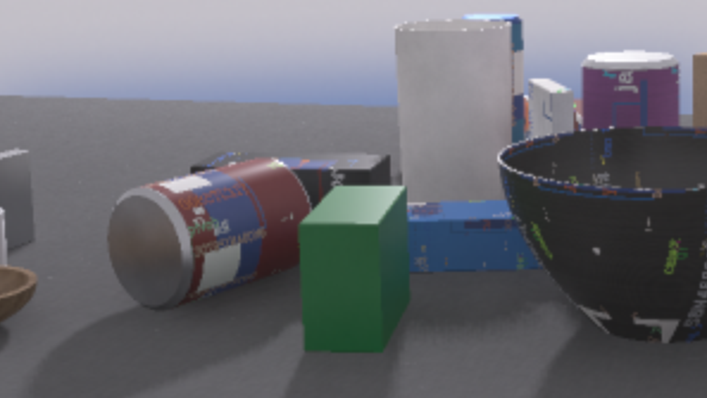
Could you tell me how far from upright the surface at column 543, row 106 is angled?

~0°

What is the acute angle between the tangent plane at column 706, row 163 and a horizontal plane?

~75°

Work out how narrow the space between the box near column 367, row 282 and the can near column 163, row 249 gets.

~4.4 centimetres

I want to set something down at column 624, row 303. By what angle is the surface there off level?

~53°

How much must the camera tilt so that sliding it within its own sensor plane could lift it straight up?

~13°

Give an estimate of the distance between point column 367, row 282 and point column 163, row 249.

~14.3 centimetres

